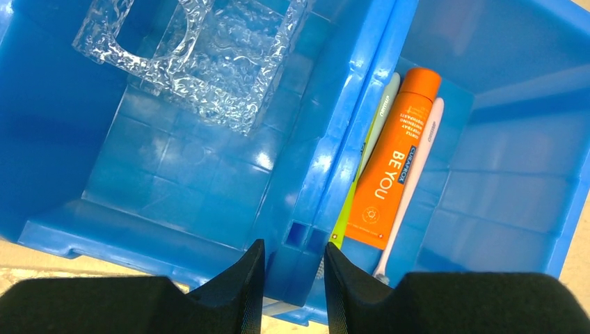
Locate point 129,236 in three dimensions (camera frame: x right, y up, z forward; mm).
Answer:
(-116, -45, 204)

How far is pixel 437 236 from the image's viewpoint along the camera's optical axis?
271mm

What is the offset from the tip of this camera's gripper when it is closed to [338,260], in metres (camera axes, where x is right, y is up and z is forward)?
(0.016, 0.003, -0.037)

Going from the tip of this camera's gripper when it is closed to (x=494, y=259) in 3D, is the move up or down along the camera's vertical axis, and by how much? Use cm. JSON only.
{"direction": "down", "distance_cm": 2.9}

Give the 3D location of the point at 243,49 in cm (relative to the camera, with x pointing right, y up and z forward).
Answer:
(-4.4, 9.4, 23.3)

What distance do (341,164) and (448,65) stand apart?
0.615 feet

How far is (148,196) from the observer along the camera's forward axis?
0.234 m

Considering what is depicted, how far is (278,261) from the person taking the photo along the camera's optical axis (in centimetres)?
13.2

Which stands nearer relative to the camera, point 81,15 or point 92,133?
point 81,15

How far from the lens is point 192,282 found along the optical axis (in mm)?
192

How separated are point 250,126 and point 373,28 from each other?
0.429 feet

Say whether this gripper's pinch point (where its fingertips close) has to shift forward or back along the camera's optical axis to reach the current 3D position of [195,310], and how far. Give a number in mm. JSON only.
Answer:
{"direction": "back", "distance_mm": 104}

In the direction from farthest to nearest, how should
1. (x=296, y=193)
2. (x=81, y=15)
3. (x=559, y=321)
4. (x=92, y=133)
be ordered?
(x=92, y=133) > (x=81, y=15) > (x=296, y=193) > (x=559, y=321)

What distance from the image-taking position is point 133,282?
1.29 inches

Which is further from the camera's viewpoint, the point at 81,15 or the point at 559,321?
the point at 81,15

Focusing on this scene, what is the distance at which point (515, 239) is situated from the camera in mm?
211

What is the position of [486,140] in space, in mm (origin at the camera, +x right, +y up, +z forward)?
(162, 27, 261)

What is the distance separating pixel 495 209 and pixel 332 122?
0.570 feet

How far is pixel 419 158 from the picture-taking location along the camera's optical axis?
9.56 inches

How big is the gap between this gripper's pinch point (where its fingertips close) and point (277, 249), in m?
0.015

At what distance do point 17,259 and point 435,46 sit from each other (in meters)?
0.357

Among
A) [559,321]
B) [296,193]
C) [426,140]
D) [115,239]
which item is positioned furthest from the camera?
[426,140]

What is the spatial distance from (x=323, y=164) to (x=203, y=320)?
100mm

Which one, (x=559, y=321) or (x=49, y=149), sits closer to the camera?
(x=559, y=321)

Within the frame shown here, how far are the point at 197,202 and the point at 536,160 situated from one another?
0.256 meters

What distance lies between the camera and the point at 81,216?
0.204 metres

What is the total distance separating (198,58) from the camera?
22.4 centimetres
